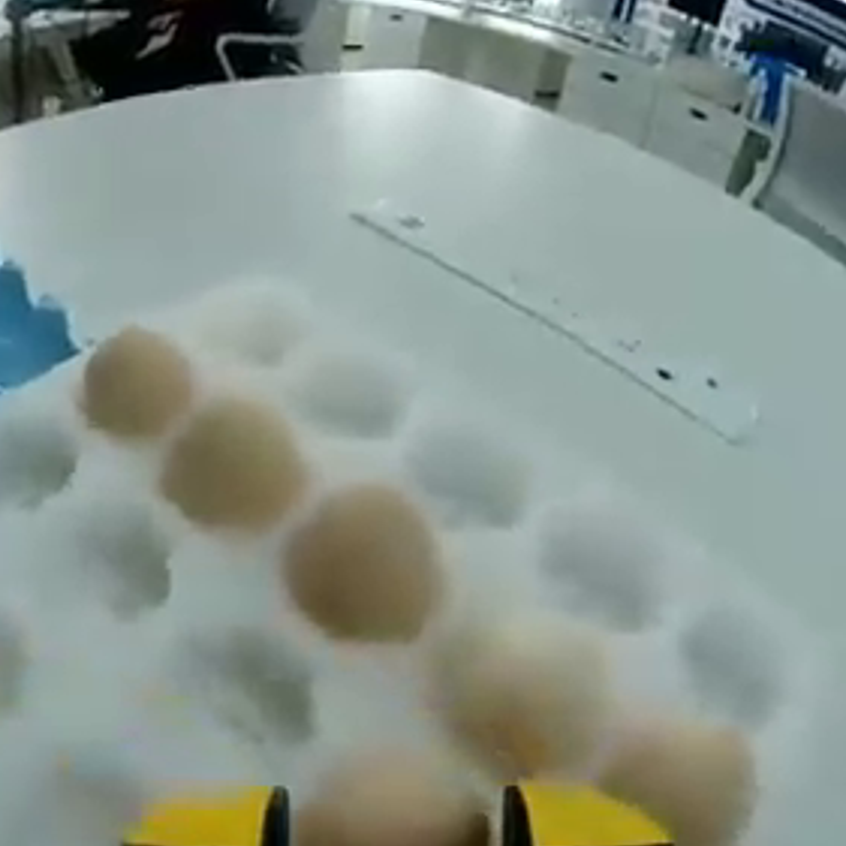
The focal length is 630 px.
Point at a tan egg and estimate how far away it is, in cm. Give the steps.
Location: (365, 561)
Edges: (313, 515), (424, 626)
Size in pixels = sqrt((424 - 313)^2 + (626 - 515)^2) = 157 px
True size: about 4.1 cm
Distance = focal length * true size / size in pixels = 630 * 4.1 / 157 = 16.5 cm
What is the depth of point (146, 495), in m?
0.180
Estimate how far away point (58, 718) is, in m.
0.131
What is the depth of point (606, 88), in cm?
213.8
